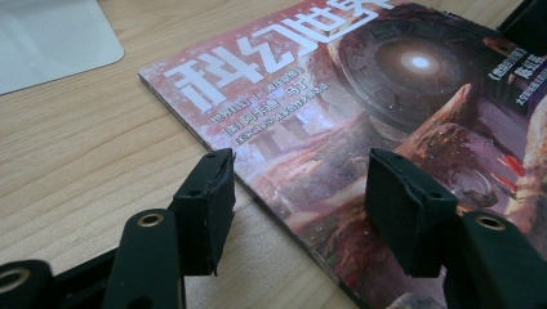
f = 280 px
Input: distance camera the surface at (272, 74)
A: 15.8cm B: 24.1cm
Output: A: 15.8cm
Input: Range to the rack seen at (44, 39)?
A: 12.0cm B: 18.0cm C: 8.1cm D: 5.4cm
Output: B: 18.0cm
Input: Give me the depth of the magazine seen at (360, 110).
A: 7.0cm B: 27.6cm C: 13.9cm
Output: C: 13.9cm
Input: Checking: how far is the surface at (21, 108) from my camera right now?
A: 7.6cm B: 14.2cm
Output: B: 14.2cm
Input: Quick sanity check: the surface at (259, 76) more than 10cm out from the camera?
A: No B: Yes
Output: B: Yes
